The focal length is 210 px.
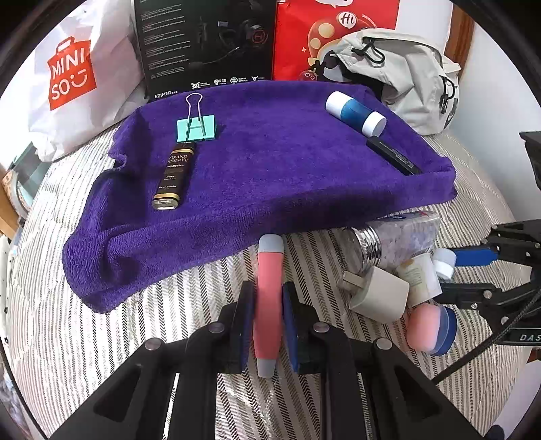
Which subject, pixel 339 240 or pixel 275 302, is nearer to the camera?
pixel 275 302

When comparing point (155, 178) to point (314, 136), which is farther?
point (314, 136)

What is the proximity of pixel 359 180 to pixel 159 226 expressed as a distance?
16.8 cm

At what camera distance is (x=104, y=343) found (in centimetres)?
9.9

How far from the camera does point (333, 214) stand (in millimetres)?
135

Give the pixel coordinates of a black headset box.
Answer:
[202,44]

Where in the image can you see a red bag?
[334,30]

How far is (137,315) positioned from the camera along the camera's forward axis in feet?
0.370

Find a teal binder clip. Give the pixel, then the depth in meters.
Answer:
(196,127), 0.188 meters

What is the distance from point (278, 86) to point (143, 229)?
0.807ft

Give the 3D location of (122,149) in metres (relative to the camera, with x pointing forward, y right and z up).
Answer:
(0.144, -0.131, 0.077)

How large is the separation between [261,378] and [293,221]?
0.098 m

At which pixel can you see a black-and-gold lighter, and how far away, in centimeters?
(172,176), 15.5 centimeters

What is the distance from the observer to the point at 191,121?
0.185 meters

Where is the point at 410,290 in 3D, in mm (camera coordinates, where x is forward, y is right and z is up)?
(114, 99, -38)

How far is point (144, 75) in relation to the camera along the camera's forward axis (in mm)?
212

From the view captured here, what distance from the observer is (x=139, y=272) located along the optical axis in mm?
117

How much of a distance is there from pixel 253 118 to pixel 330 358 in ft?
0.809

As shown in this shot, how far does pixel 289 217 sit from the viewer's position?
0.412ft

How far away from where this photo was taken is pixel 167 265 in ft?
0.402

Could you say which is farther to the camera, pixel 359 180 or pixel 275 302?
pixel 359 180

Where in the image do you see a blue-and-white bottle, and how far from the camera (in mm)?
(355,112), 202 mm

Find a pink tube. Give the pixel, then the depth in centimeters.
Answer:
(269, 264), 12.6 centimeters
